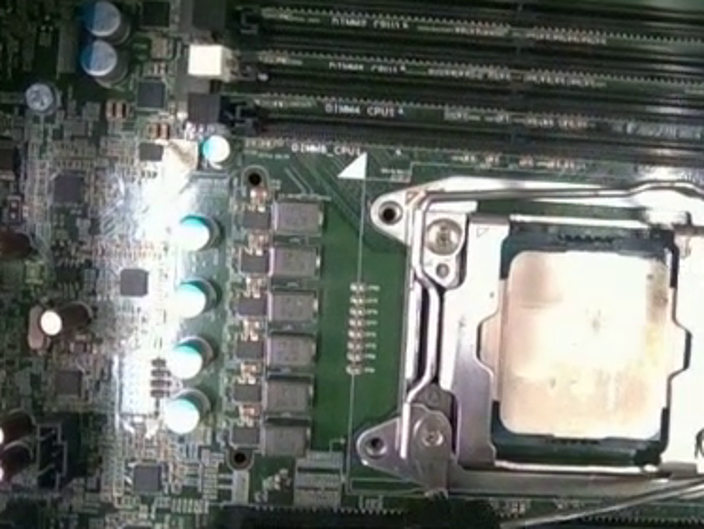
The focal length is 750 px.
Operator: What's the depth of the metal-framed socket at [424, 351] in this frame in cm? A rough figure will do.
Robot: The photo places the metal-framed socket at [424, 351] at a depth of 18 cm.
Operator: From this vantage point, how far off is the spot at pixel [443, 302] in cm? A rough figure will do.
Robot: From the lens, the spot at pixel [443, 302] is about 18 cm away.
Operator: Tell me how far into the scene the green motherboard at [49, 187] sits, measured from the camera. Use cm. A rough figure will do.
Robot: The estimated depth of the green motherboard at [49, 187] from the camera is 18 cm.
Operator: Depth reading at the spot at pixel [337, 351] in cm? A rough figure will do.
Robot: The estimated depth of the spot at pixel [337, 351] from the camera is 18 cm.
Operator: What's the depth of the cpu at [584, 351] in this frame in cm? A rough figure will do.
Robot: In this image, the depth of the cpu at [584, 351] is roughly 17 cm.
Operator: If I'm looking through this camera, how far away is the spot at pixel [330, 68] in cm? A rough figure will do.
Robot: The range from the camera to the spot at pixel [330, 68] is 17 cm.
